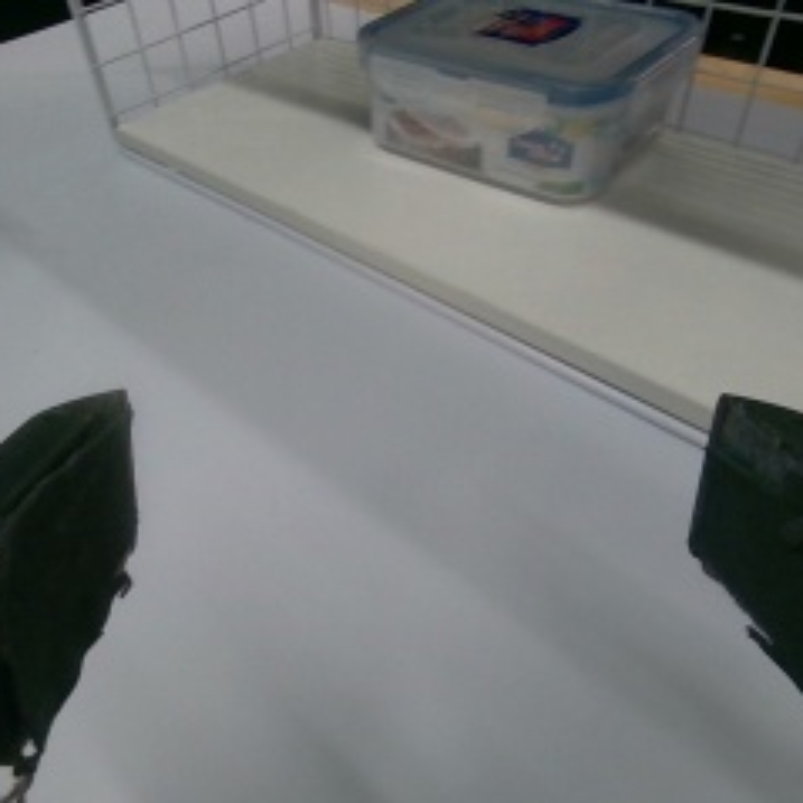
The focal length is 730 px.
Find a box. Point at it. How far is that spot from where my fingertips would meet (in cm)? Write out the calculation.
Where the fingertips would meet: pixel (399, 445), depth ≈ 11.2 cm
Box: pixel (522, 89), depth ≈ 26.5 cm
Ahead = object depth - fingertip depth = 26.5 - 11.2 = 15.3 cm
Right of the fingertips ≈ 5.7 cm
Down from the fingertips ≈ -12.1 cm
Straight-line distance = sqrt(ahead^2 + right^2 + down^2) = sqrt(15.3^2 + 5.7^2 + (-12.1)^2) = 20.3 cm
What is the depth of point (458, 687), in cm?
17.4
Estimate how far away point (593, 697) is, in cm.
16.9
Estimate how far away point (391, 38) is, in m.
0.306
